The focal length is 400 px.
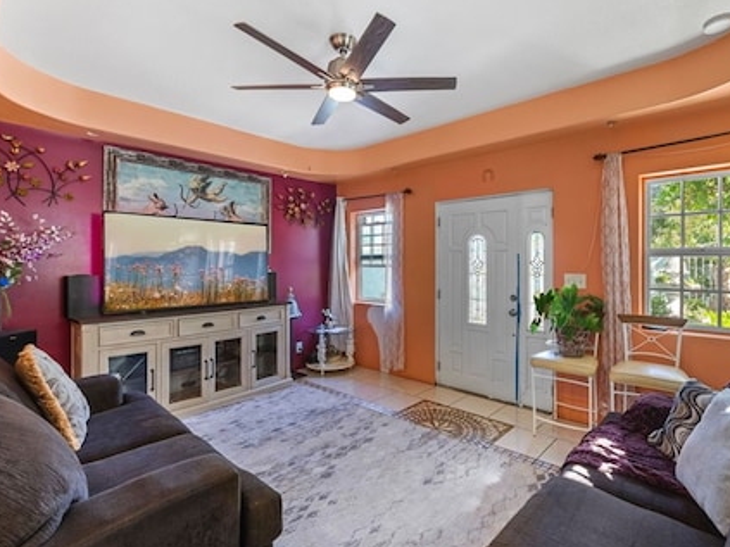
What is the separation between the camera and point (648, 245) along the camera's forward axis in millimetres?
3048

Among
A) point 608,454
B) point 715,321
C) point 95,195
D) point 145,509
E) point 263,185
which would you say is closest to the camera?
point 145,509

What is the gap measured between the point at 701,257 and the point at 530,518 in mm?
2610

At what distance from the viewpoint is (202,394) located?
399 centimetres

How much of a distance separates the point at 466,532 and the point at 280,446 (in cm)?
153

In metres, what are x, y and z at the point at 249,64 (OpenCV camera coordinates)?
(-0.75, -1.40, 2.71)

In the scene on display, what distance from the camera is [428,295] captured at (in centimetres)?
456

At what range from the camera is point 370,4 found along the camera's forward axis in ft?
6.66

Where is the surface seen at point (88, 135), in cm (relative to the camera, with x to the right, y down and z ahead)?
(-226, -115, 349)

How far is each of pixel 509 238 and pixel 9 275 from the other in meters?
4.06

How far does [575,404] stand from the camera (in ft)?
11.1

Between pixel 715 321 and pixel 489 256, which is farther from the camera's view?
pixel 489 256

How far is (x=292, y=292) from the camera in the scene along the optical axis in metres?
5.12

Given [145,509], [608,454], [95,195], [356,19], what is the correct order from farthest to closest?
1. [95,195]
2. [356,19]
3. [608,454]
4. [145,509]

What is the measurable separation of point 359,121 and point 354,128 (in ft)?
0.70

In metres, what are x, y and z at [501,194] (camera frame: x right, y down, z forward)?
(1.36, -0.79, 3.85)

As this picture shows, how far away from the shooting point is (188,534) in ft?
4.48

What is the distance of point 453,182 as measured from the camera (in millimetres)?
4255

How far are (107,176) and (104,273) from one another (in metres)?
0.86

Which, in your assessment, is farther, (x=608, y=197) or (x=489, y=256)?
(x=489, y=256)

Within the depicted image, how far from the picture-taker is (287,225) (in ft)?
16.6

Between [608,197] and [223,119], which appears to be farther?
[223,119]

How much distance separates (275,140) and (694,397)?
417 cm
